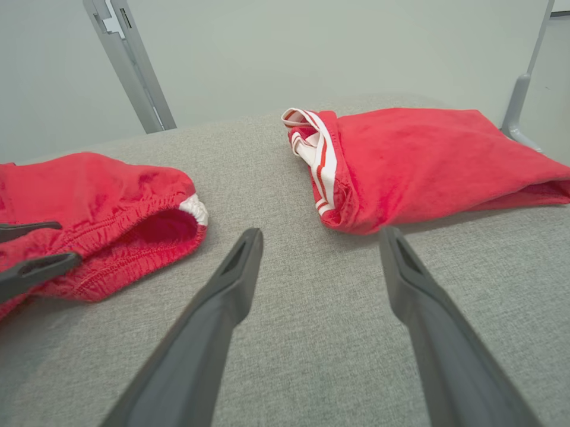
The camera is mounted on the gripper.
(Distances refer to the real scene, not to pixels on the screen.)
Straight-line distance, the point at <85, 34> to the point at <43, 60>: 10.7 centimeters.
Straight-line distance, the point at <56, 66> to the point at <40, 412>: 70.8 centimeters.
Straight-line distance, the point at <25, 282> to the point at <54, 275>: 1.5 centimeters.
